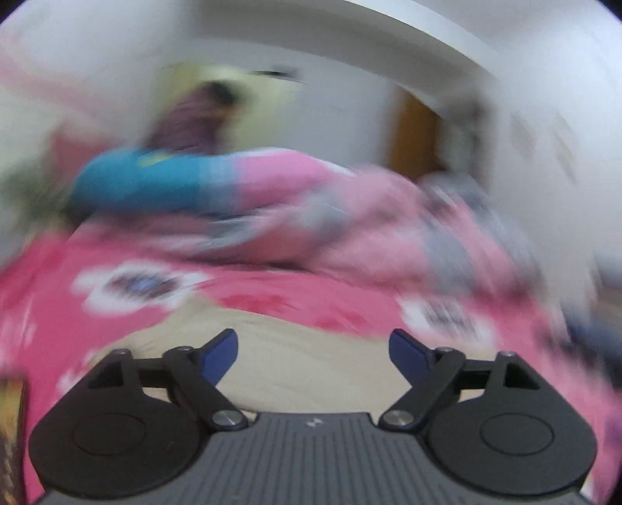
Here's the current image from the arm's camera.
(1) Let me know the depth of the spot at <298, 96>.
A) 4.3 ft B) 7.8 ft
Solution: B
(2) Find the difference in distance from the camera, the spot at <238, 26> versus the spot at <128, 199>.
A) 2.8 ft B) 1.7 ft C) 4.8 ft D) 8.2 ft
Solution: C
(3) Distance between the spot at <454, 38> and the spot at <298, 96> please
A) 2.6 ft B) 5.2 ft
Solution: B
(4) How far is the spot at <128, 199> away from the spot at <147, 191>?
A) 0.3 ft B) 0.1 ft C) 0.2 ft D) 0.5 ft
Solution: C
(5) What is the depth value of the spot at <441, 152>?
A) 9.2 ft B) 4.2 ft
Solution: A
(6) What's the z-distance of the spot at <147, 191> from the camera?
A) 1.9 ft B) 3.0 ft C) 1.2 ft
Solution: A
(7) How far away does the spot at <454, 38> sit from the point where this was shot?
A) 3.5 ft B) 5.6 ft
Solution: B
